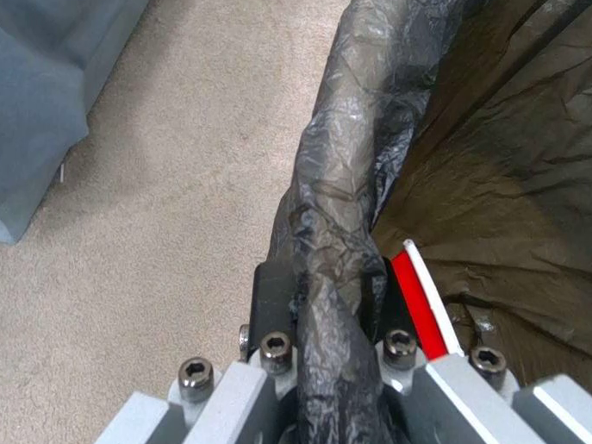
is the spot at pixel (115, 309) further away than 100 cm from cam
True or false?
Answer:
False
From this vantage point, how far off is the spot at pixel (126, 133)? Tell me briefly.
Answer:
The range from the camera to the spot at pixel (126, 133) is 62.6 cm.
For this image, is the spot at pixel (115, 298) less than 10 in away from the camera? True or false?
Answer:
False
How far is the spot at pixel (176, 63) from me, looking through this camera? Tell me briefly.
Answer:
The spot at pixel (176, 63) lies at roughly 69.0 cm from the camera.
